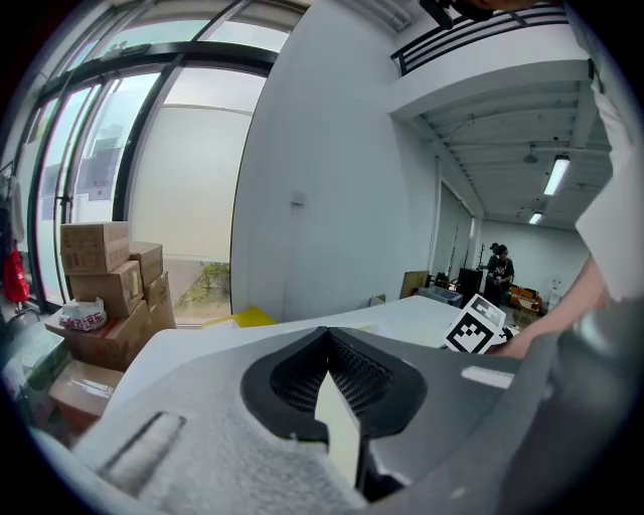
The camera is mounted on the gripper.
### i need the depth for pixel column 429, row 206
Measure in centimeters. Roughly is fine. Number only.
171

### i need the depth for pixel column 348, row 226
Measure in centimeters. Roughly is fine. Number only.
115

### i need the depth for pixel column 333, row 256
Measure in centimeters. Roughly is fine. Number only.
113

### i need the depth for pixel column 286, row 221
Measure in centimeters. Roughly is fine. Number only.
92

### i need the depth for pixel column 326, row 198
Measure in centimeters. Roughly is fine. Number only.
102

### i need the depth for pixel column 254, row 129
Measure in centimeters. Roughly is fine. Number only.
71

